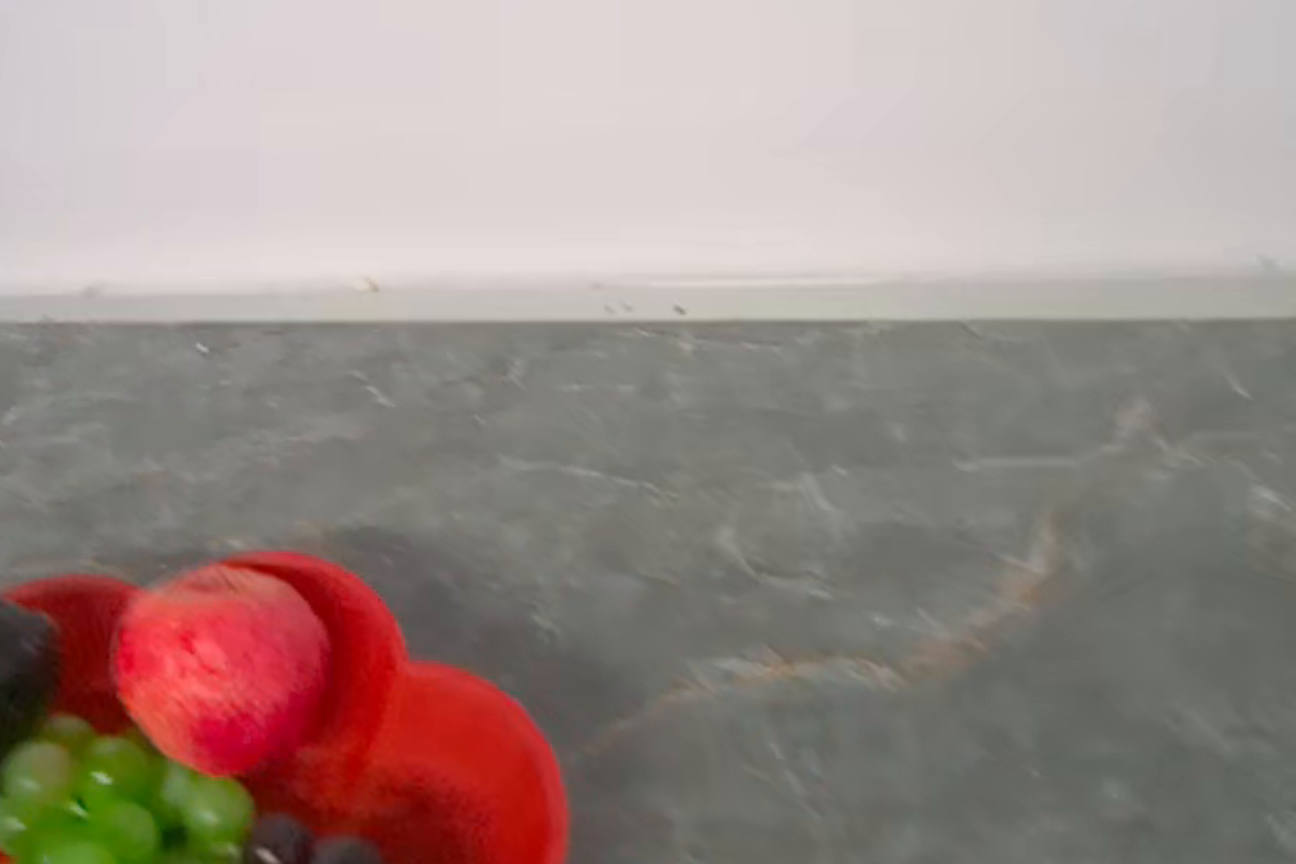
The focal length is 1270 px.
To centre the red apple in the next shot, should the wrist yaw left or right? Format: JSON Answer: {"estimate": "left"}
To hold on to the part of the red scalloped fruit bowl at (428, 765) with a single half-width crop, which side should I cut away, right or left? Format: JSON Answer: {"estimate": "right"}
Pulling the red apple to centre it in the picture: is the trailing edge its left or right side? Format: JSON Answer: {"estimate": "left"}
